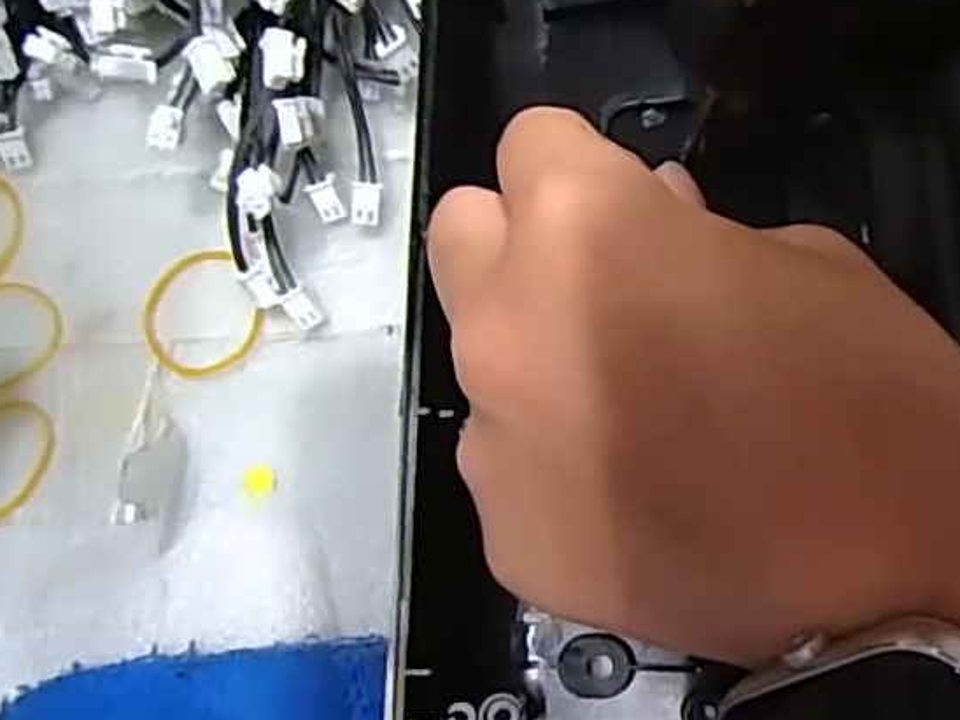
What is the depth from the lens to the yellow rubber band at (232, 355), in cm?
23.1
